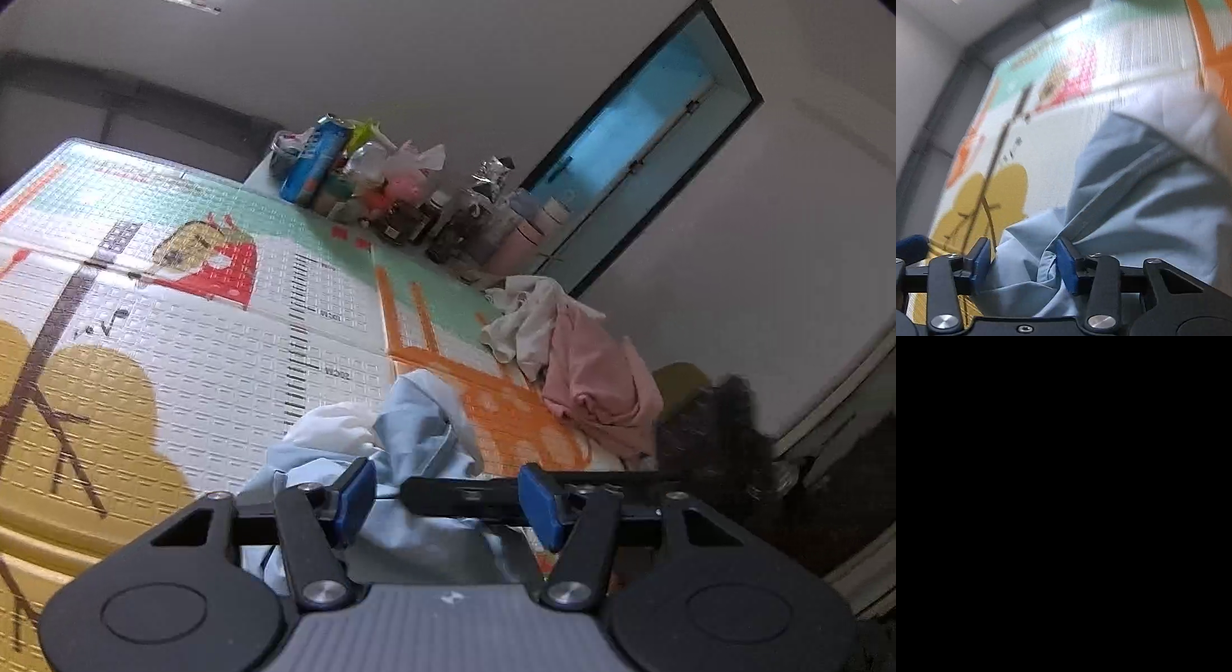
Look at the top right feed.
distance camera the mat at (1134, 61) roughly 373 mm
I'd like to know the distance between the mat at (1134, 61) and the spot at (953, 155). roughly 1389 mm
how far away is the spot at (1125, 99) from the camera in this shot roughly 345 mm
